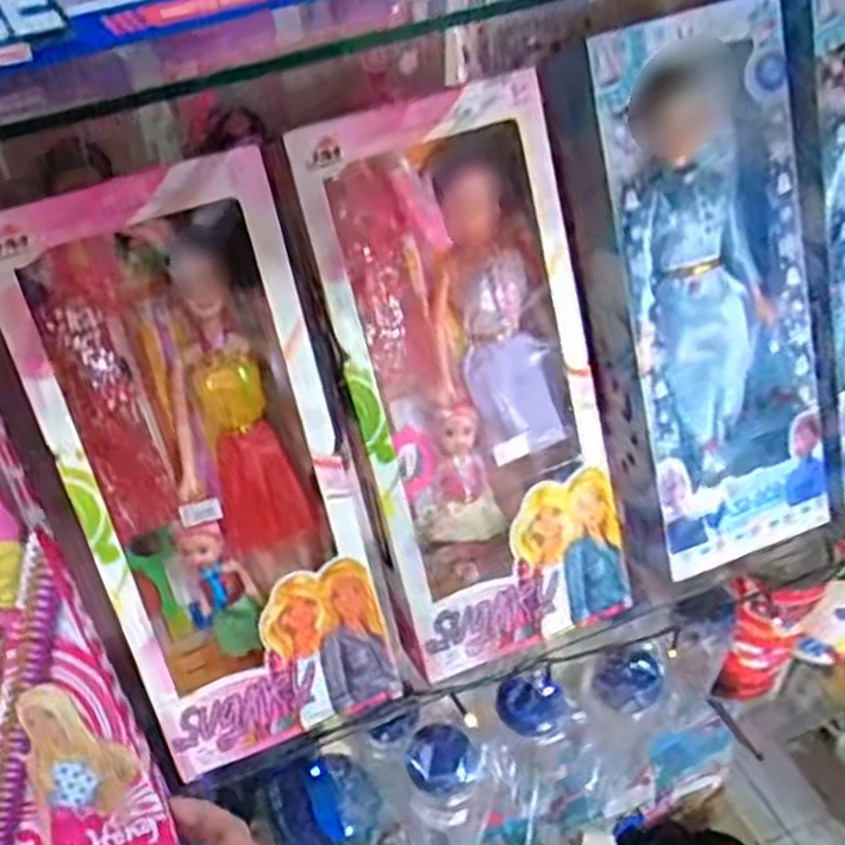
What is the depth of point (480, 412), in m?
0.492
